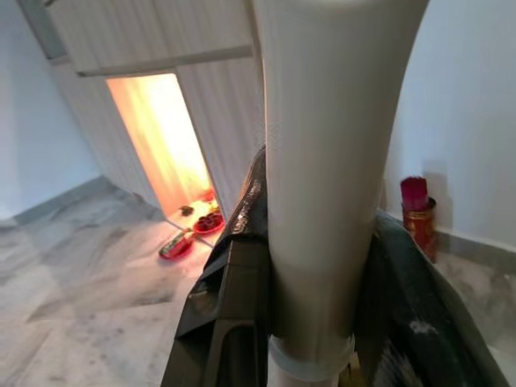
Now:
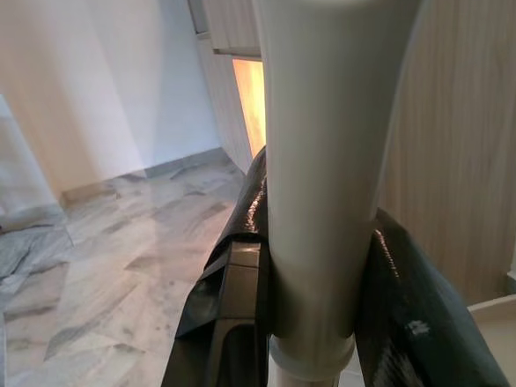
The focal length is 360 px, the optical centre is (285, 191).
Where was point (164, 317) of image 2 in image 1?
[95, 350]
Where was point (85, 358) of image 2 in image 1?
out of view
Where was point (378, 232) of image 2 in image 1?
on the gripper
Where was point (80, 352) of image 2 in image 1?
out of view
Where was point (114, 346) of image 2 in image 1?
out of view
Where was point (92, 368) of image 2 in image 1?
out of view
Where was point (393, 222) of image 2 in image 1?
on the gripper
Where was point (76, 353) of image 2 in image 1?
out of view
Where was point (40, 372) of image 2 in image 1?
out of view
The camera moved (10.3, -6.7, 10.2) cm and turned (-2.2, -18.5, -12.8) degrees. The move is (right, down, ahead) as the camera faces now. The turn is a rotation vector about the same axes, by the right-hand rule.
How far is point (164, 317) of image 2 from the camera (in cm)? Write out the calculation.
Same point in image 1: (95, 350)
Lens distortion: small
With the camera's turn undone = (95, 350) rotated by (2.2, 18.5, 12.8) degrees = (202, 289)
Shift in x = 202 - 164 = 38 px
Pixels from centre = 202 - 285 = -83 px
Depth = (focal length × move right - pixels from centre × move ahead) / shift = (360 × 10.3 - (-83) × 10.2) / 38 = (3708 - (-846.6)) / 38 = 4554.6 / 38 = 119.9 cm
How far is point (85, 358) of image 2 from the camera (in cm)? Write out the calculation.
Same point in image 1: out of view, so can't triangulate
Depth ≈ 109.0 cm
